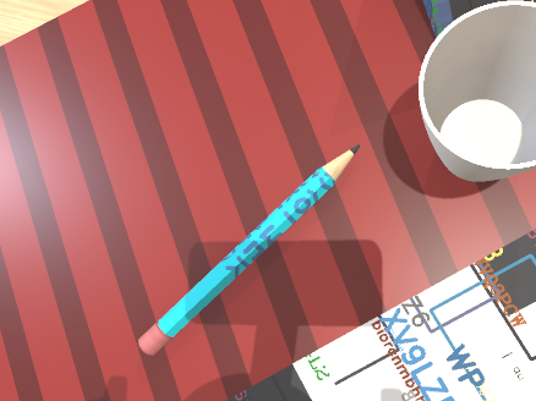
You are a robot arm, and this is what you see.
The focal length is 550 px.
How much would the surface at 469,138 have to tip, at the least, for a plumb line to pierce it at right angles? approximately 0°
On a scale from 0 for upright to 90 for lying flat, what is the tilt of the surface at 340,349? approximately 90°
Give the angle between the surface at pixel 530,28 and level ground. approximately 84°
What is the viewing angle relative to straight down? approximately 17°
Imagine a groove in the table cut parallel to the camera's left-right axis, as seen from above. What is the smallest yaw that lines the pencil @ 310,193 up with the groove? approximately 42°
